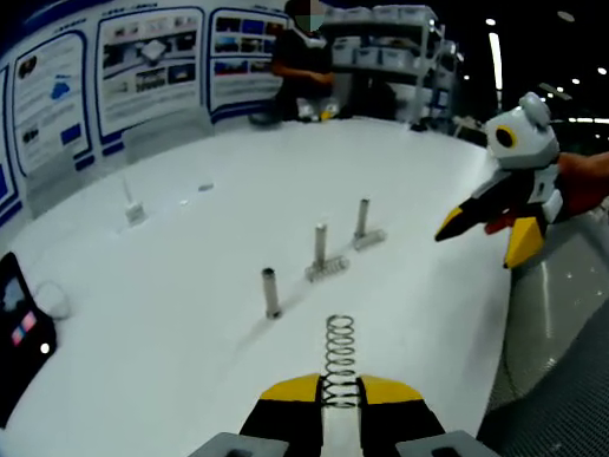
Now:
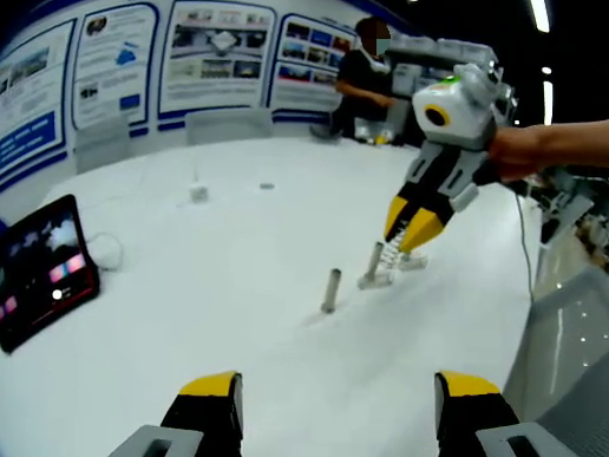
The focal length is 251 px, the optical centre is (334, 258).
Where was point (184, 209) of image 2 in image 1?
[122, 234]
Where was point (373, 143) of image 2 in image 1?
[318, 120]
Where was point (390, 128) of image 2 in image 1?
[334, 102]
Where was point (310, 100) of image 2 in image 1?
[251, 91]
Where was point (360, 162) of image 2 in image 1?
[304, 143]
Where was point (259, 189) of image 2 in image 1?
[197, 193]
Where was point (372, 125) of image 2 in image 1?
[315, 103]
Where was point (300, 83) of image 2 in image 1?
[237, 75]
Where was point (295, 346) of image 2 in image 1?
[243, 364]
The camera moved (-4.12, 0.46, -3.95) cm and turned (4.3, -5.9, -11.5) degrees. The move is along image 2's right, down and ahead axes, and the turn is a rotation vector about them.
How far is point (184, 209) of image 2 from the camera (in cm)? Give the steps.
Match in image 1: (122, 234)
Lens distortion: too large to triangulate
Depth ~ 42.2 cm
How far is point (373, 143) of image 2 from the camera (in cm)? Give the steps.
Match in image 1: (318, 120)
Lens distortion: too large to triangulate
Depth ~ 134.1 cm
